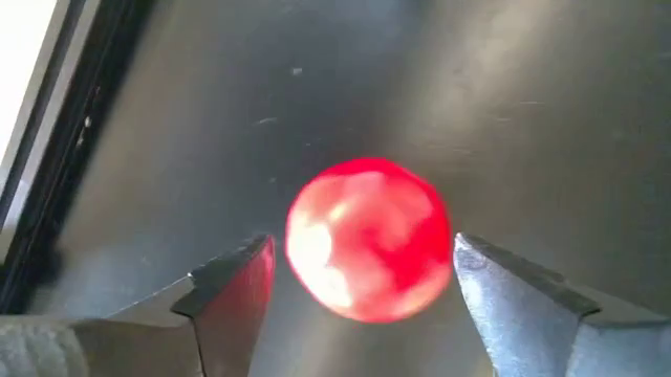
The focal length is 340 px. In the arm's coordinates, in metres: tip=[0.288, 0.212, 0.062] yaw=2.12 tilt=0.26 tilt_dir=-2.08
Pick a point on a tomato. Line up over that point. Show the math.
Tomato: pixel (366, 238)
Going straight down, the gripper lands at: (369, 246)
Gap right in the image ≈ -0.001 m
Gap up in the image ≈ 0.003 m
Image right, in the arm's axes = (cos(yaw), sin(yaw)) = (cos(2.12), sin(2.12)) = (-0.522, 0.853)
Image up, in the arm's axes = (-sin(yaw), cos(yaw)) = (-0.853, -0.522)
Move = gap right × image right + gap up × image up = -0.001 × (-0.522, 0.853) + 0.003 × (-0.853, -0.522) = (-0.002, -0.002) m
Goal = tip + move = (0.288, 0.212) + (-0.002, -0.002) = (0.286, 0.210) m
Length of the move = √((-0.002)² + (-0.002)²) = 0.003 m
Lined up before moving (within 0.02 m)? 0.003 < 0.02, so yes
